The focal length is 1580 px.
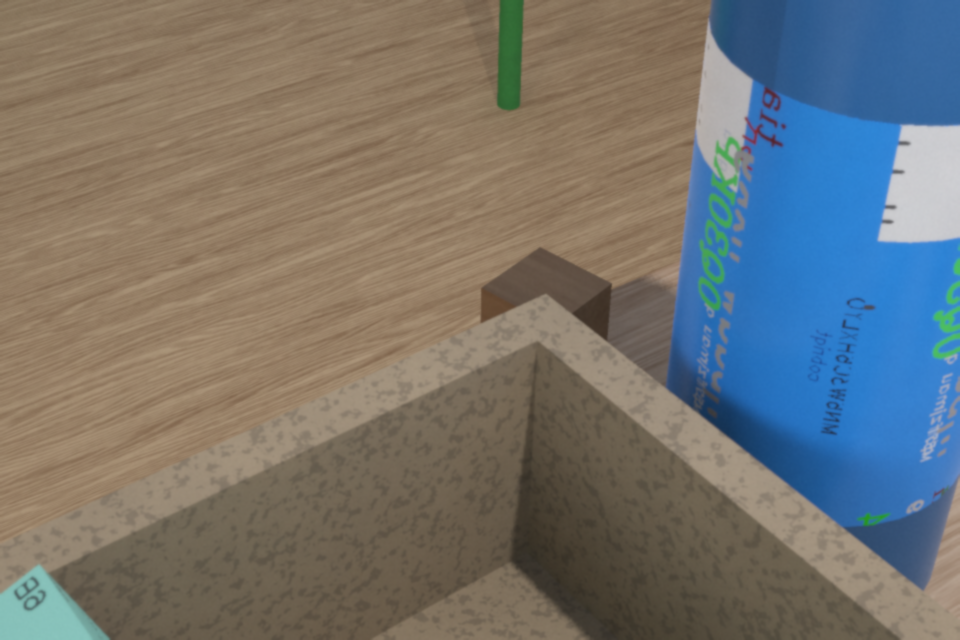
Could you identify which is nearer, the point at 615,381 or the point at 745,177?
the point at 745,177

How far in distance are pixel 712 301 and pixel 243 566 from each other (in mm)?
120

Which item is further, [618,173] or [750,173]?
[618,173]

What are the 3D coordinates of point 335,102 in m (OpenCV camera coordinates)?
(-0.174, -0.261, 1.897)

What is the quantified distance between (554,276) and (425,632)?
0.123 metres

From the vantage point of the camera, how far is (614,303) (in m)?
0.504

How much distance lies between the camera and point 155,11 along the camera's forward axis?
2072 millimetres

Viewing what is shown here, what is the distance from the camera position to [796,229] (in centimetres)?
32.7

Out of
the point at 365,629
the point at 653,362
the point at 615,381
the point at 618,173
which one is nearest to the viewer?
the point at 615,381

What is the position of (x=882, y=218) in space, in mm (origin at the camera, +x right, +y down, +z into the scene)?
(81, -20, 318)

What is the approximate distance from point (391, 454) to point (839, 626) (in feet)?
0.348

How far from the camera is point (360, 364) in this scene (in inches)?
59.71

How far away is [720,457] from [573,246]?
52.70 inches

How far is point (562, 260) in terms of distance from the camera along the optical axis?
1.559 feet

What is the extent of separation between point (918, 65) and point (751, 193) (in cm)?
4.8

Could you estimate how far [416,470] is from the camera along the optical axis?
367 mm

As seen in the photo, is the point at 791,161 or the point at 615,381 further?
the point at 615,381

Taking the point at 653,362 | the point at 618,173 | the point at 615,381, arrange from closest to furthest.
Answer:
1. the point at 615,381
2. the point at 653,362
3. the point at 618,173

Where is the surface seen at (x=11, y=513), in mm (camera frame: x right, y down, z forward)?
(-402, 166, 1355)

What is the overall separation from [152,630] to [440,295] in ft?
4.160

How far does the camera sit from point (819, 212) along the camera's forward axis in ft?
1.055

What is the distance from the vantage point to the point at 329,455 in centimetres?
34.5

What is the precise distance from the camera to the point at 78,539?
0.318 m
